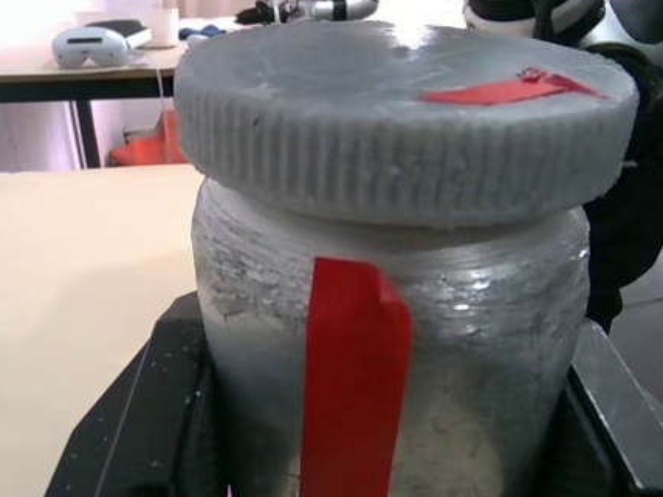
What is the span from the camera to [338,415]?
6.2 cm

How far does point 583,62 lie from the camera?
72 millimetres

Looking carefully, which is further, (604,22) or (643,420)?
(604,22)

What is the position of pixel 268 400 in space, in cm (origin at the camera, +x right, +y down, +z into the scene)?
(-0.7, 1.6, 6.4)

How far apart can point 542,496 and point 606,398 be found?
0.02 m

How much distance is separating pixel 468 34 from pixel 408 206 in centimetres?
3.8

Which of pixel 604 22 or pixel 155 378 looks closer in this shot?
pixel 155 378

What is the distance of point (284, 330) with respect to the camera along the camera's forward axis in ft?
0.20

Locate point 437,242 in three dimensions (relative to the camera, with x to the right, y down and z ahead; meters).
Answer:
(0.010, -0.001, 0.058)

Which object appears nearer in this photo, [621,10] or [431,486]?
[431,486]

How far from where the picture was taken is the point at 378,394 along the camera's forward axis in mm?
60

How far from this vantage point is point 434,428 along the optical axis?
6.2 centimetres

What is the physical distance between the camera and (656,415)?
65 mm

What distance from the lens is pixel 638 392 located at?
0.221ft

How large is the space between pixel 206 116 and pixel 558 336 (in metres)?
0.04

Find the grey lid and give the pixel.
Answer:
(403,99)

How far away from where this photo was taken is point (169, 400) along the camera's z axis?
6.5cm
